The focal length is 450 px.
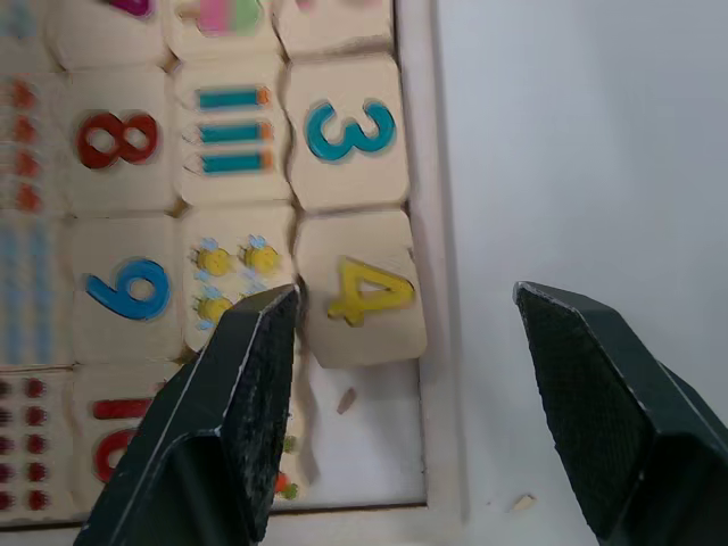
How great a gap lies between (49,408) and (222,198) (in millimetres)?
68

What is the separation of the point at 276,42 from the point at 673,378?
10.8cm

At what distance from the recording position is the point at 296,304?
0.105m

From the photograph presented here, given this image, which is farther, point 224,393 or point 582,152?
point 582,152

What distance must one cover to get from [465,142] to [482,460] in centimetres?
8.2

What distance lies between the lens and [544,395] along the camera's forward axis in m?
0.098

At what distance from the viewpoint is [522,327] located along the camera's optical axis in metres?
0.115

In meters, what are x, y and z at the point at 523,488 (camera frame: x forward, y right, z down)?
(0.116, 0.042, 0.057)

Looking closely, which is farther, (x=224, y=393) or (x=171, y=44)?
(x=171, y=44)

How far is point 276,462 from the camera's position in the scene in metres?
0.093

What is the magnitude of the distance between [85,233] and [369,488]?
9.6cm

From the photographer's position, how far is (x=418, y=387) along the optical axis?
0.372 ft

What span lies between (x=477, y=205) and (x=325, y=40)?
0.056 metres

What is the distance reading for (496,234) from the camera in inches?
4.51

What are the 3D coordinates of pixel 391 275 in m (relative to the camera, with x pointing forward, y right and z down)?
(0.109, 0.007, 0.001)

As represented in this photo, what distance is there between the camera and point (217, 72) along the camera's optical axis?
0.109m

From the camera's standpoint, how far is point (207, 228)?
4.31 inches

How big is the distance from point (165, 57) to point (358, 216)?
0.062 metres

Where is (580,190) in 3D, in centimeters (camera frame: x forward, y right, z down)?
(11.5, 5.6, -2.1)

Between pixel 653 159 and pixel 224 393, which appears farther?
pixel 653 159

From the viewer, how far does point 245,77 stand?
109 mm
